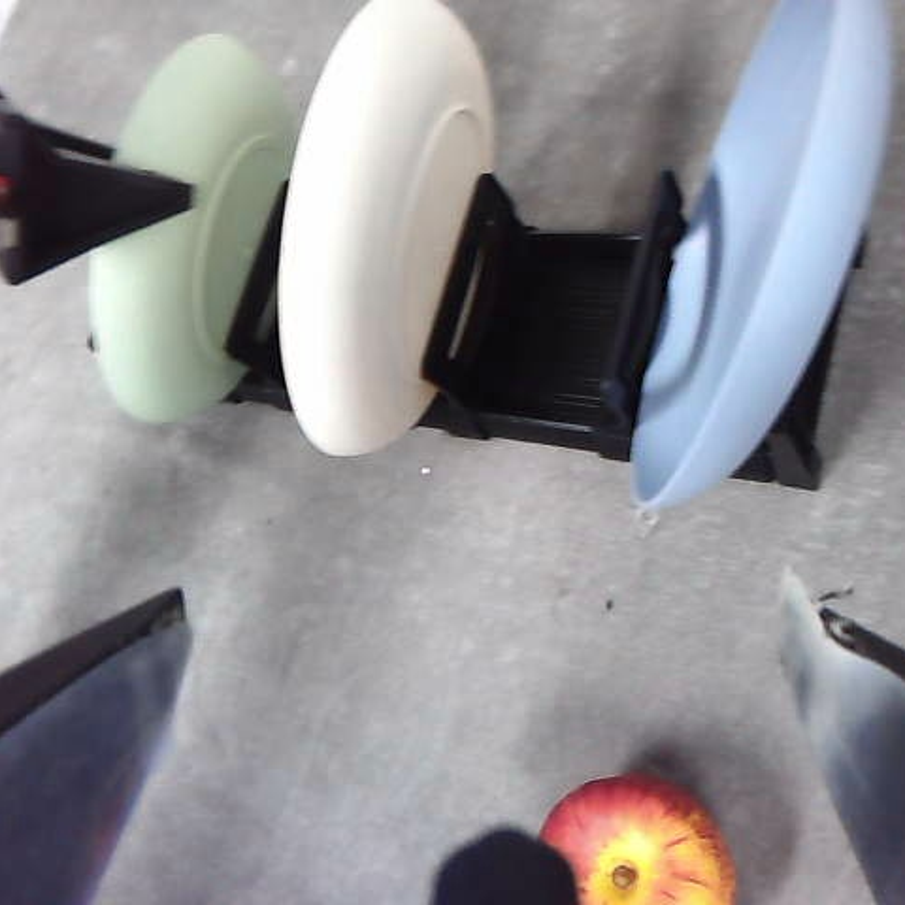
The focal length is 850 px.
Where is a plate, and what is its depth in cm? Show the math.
Pixel: (208, 123)
Endpoints: (144, 418), (229, 37)
Span in the image = √((229 - 144)² + (418 - 37)²) = 390 px
Physical span ≈ 18.8 cm
Depth = focal length × physical span / span in the image = 850 × 18.8 / 390 = 41.0 cm
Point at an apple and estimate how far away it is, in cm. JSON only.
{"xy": [640, 843], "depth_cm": 29.7}
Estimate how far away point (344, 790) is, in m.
0.419
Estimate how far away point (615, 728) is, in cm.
37.3
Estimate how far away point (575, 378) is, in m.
0.428
